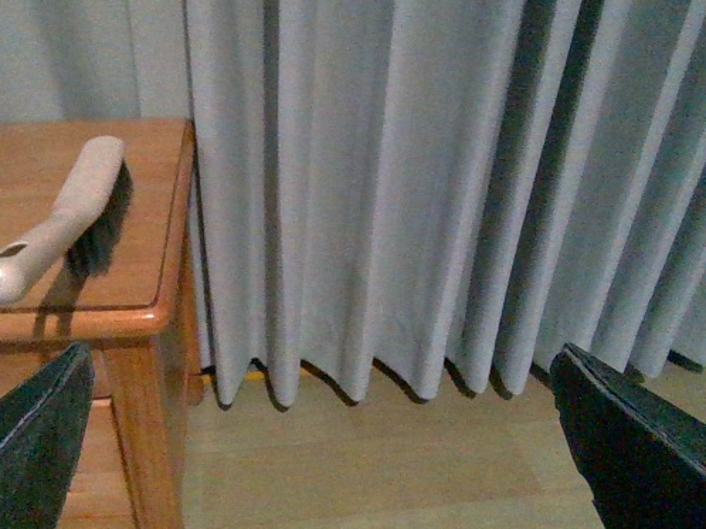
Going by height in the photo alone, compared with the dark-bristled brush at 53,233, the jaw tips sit lower.
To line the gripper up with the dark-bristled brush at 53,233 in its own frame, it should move 15 centimetres to the left and 11 centimetres down.
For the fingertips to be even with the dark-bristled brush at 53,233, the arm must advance 24 centimetres.
